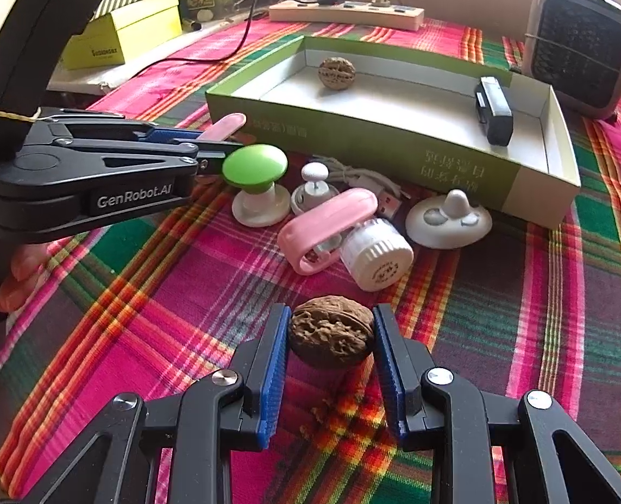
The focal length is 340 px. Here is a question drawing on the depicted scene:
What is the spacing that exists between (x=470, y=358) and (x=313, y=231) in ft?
0.28

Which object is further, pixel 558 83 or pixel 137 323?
pixel 558 83

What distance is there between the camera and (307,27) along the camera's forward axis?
1.400 feet

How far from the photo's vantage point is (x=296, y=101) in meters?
0.25

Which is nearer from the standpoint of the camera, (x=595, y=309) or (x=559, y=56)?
(x=595, y=309)

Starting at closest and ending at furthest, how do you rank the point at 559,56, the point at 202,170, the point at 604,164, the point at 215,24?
1. the point at 202,170
2. the point at 604,164
3. the point at 559,56
4. the point at 215,24

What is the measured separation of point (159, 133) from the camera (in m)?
0.16

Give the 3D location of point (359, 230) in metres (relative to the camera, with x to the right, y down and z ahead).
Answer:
(0.020, -0.009, 0.136)

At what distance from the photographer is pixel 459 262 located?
0.15m

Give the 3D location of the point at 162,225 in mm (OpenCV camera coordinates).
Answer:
(-87, -15, 182)

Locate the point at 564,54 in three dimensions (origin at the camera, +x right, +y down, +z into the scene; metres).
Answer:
(0.244, -0.187, 0.210)

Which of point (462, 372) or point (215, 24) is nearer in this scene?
point (462, 372)

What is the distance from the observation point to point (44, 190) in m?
0.07

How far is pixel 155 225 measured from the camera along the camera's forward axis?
0.601 ft

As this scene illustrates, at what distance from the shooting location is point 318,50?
0.934 feet

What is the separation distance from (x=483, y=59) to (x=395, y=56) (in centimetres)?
16.9

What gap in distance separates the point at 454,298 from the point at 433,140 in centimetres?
8.0

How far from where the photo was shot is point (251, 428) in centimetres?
6.9

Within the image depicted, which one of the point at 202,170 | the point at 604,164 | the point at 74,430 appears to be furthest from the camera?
the point at 604,164

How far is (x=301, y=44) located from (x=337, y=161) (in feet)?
0.60

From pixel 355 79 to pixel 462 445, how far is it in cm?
29.6

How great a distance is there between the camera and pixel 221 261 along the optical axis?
6.41 inches

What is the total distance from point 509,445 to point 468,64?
0.28 metres
